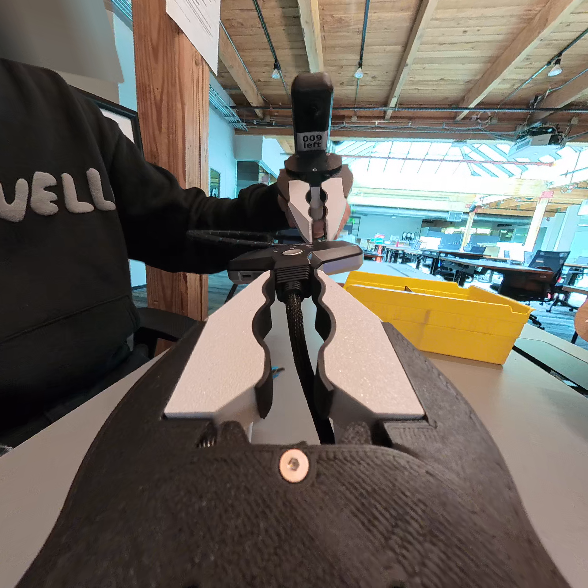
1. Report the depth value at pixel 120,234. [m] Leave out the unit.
0.38
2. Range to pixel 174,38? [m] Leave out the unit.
0.75
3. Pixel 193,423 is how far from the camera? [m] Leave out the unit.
0.06
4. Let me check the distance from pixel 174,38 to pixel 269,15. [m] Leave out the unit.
3.44
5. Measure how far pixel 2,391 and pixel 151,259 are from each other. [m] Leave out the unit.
0.27
